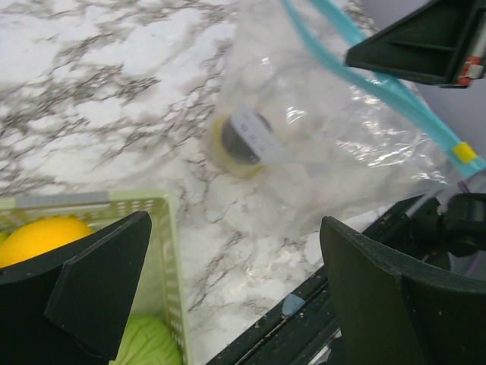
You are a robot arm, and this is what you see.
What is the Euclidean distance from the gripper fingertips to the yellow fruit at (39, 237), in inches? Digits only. 9.5
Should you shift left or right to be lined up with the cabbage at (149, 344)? left
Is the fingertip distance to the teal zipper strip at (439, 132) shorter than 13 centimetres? no
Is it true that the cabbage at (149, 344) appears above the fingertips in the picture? no
